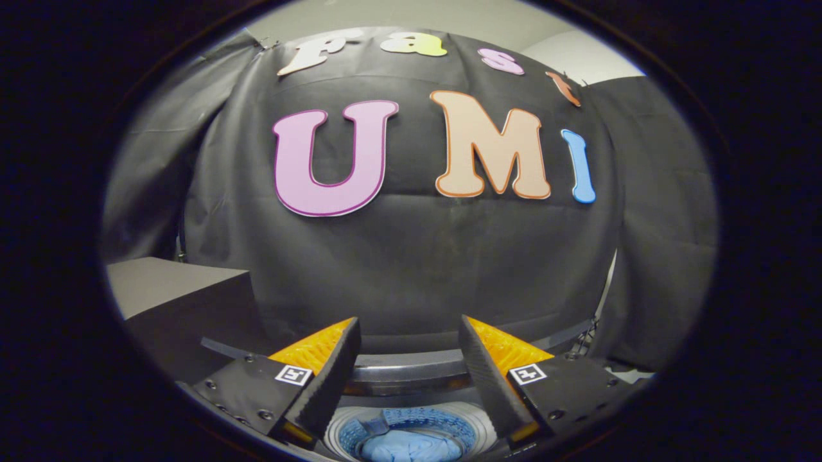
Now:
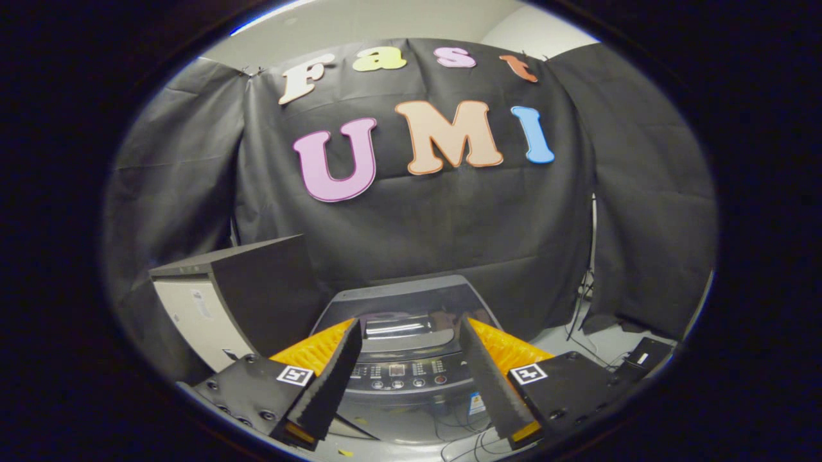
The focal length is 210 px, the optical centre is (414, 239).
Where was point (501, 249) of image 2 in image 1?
[526, 306]
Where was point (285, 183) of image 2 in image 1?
[250, 177]
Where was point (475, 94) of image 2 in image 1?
[524, 104]
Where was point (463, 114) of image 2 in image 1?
[514, 124]
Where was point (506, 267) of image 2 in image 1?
[526, 327]
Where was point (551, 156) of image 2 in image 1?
[593, 196]
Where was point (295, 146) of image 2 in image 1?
[276, 127]
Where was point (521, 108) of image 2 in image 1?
[569, 133]
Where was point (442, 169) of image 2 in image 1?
[481, 193]
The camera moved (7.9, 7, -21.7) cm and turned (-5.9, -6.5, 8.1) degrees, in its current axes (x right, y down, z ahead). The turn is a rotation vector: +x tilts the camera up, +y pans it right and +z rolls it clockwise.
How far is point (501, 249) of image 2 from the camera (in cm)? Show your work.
In image 1: (526, 306)
Lens distortion: too large to triangulate
Estimated depth: about 67.4 cm
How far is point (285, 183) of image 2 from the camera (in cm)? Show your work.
In image 1: (250, 177)
Lens distortion: too large to triangulate
Estimated depth: about 60.6 cm
